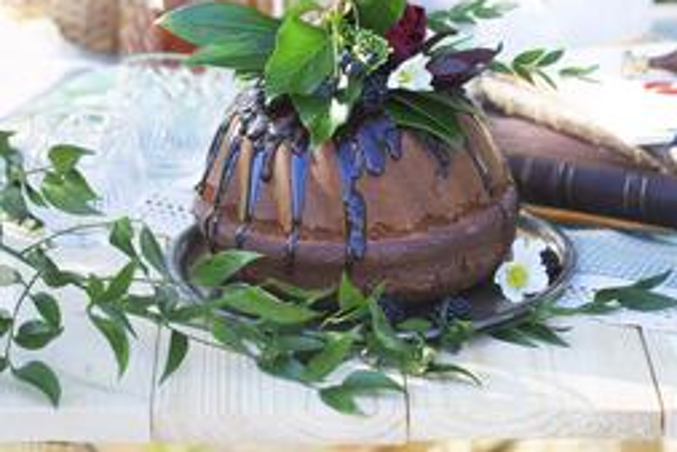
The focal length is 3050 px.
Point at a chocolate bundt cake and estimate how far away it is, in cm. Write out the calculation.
Location: (357, 201)
Opposite edges: (202, 180), (515, 226)
Apparent span = sqrt((515 - 202)**2 + (226 - 180)**2) = 316 px
Actual span ~ 21.3 cm
Depth = focal length * actual span / apparent span = 3050 * 21.3 / 316 = 205.6 cm
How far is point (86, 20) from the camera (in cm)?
261.7
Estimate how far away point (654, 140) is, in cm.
223.7
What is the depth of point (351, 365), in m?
2.027
